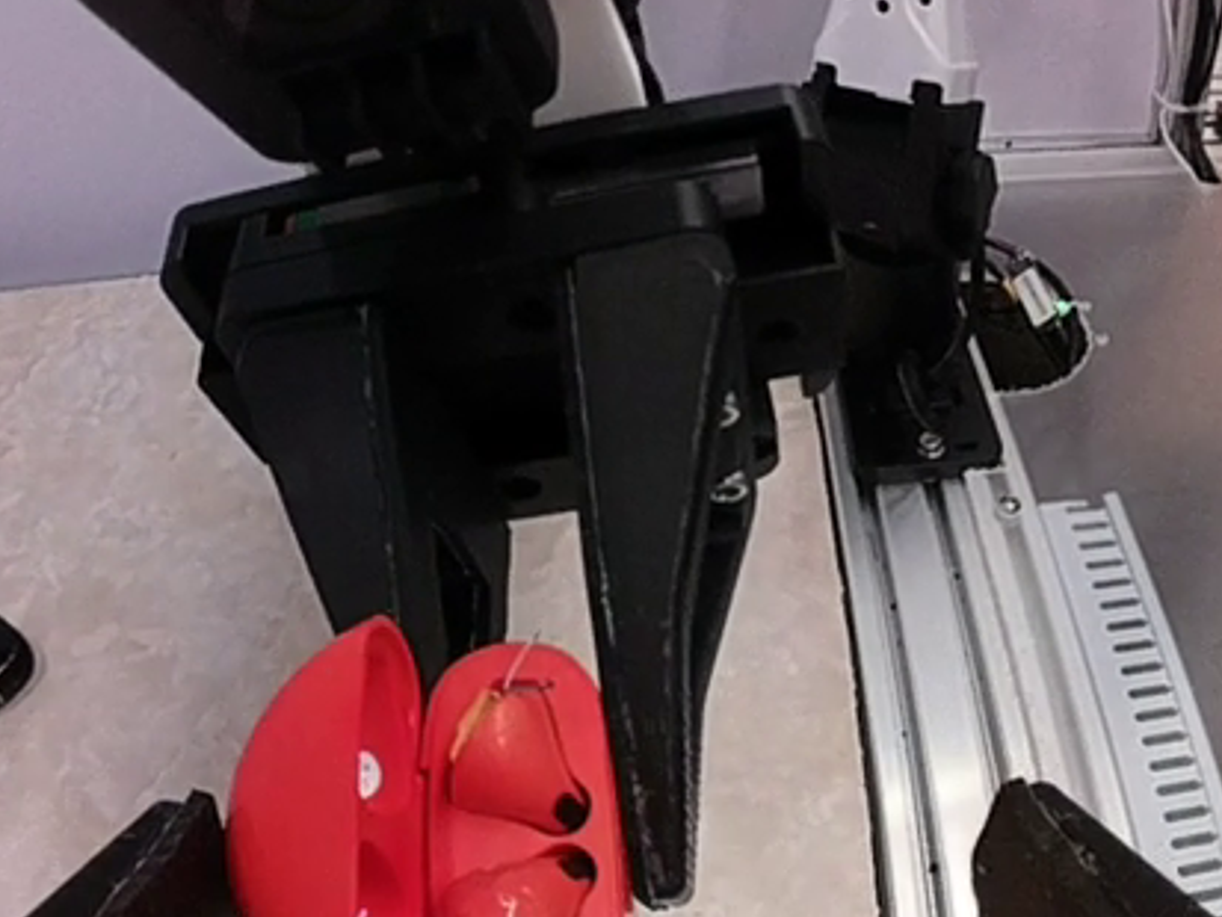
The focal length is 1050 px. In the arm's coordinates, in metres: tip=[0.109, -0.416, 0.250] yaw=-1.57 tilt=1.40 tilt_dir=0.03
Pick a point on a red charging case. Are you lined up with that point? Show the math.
Red charging case: at (344, 832)
Where the gripper would land if lowered vertically: (605, 867)
Gap right in the image ≈ -0.023 m
Gap up in the image ≈ -0.002 m
Image right, in the arm's axes = (cos(yaw), sin(yaw)) = (cos(-1.57), sin(-1.57)) = (0.001, -1.000)
Image up, in the arm's axes = (-sin(yaw), cos(yaw)) = (1.000, 0.001)
Move = gap right × image right + gap up × image up = -0.023 × (0.001, -1.000) + (-0.002) × (1.000, 0.001) = (-0.002, 0.023) m
Goal = tip + move = (0.109, -0.416) + (-0.002, 0.023) = (0.107, -0.393) m
Length of the move = √((-0.002)² + 0.023²) = 0.023 m
Lined up (within 0.02 m)? 0.023 ≥ 0.02, so no
